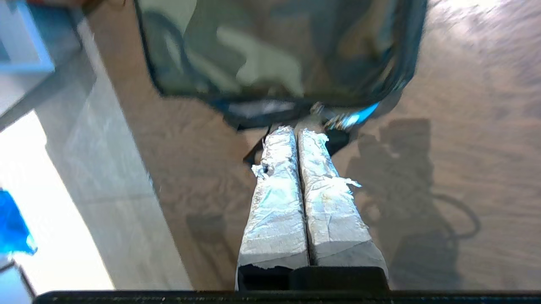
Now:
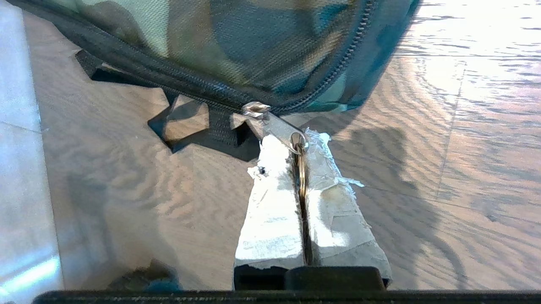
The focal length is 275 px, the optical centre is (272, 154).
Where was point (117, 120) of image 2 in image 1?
[218, 159]
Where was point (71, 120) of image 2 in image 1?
[179, 173]
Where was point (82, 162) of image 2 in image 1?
[196, 203]
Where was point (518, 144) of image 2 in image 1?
out of view
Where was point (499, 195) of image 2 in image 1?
out of view
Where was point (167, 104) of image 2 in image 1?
[257, 132]
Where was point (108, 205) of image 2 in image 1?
[227, 229]
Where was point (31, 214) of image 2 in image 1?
[160, 263]
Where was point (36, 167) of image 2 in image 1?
[157, 222]
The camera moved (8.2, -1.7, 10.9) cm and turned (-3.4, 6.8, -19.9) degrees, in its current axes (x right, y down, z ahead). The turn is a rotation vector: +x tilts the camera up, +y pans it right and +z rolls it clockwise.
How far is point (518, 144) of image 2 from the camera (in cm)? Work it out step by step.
In image 1: out of view, so can't triangulate
Depth ≈ 21.6 cm
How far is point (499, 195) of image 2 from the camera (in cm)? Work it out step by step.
In image 1: out of view, so can't triangulate
Depth ≈ 22.9 cm
